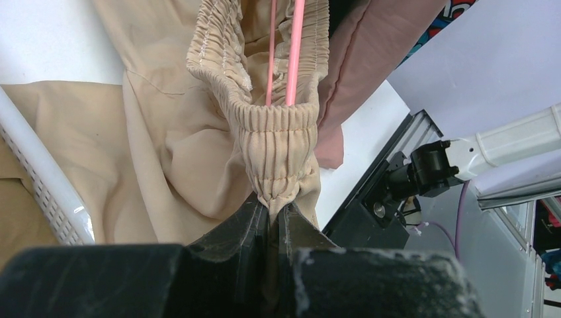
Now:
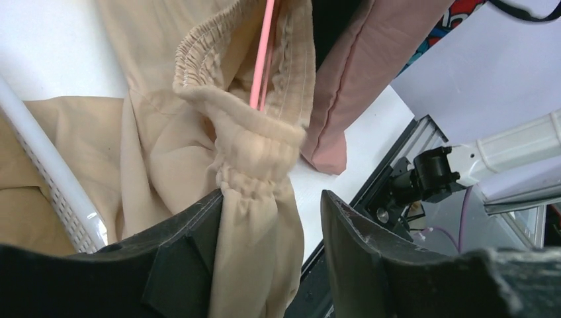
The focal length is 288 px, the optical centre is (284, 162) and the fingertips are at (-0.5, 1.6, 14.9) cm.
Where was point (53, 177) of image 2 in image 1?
[36, 169]
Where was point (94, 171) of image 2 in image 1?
[80, 158]
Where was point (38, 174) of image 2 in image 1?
[19, 165]
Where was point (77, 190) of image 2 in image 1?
[63, 182]
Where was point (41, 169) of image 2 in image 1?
[22, 160]
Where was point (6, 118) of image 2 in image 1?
out of view
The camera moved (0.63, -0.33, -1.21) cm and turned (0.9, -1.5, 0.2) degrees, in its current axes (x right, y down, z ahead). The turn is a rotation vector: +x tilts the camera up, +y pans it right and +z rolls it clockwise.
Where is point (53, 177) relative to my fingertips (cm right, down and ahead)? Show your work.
In image 1: (36, 169)
Lens distortion: small
Without the rotation = (36, 169) rotated by (-0.9, 1.5, -0.2) degrees = (49, 174)
Shift in x = 49 - 53 = -4 px, too small to triangulate
Depth by eye ~ 24.5 cm
Right of the camera ~ -19.9 cm
Down from the camera ~ 1.3 cm
From the fingertips = (right, down, depth) - fingertips = (-19.9, 1.3, 24.5) - (-0.5, 1.6, 14.9) = (-19.4, -0.3, 9.6) cm
Would the fingertips close on that exact spot? no
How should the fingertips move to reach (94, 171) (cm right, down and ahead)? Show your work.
In image 1: (80, 158)
Lens distortion: small
Without the rotation = (80, 158) rotated by (-0.9, 1.5, -0.2) degrees = (91, 163)
Shift in y = 163 - 171 = -8 px, too small to triangulate
Depth by eye ~ 31.9 cm
Right of the camera ~ -21.3 cm
Down from the camera ~ 1.0 cm
From the fingertips = (right, down, depth) - fingertips = (-21.3, 1.0, 31.9) - (-0.5, 1.6, 14.9) = (-20.8, -0.6, 17.0) cm
Would the fingertips close on that exact spot? no
